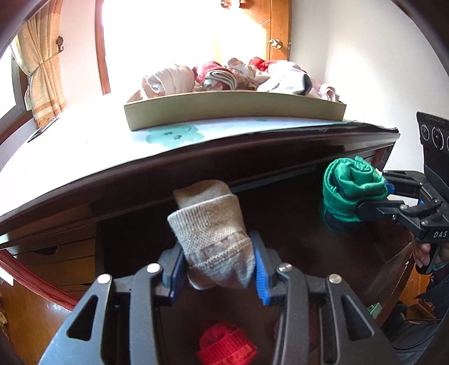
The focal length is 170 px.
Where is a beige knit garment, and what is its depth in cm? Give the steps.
Pixel: (209, 230)
Edges: (182, 247), (244, 227)
Size in the image = sqrt((244 - 182)^2 + (247 - 227)^2) = 65 px
Physical size: about 3.8 cm
Distance from the camera = focal length * physical size / size in the image = 170 * 3.8 / 65 = 9.9 cm
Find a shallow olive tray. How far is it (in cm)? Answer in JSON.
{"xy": [189, 107], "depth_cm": 14.8}
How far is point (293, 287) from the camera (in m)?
0.06
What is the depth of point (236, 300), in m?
0.18
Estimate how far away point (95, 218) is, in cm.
11.3
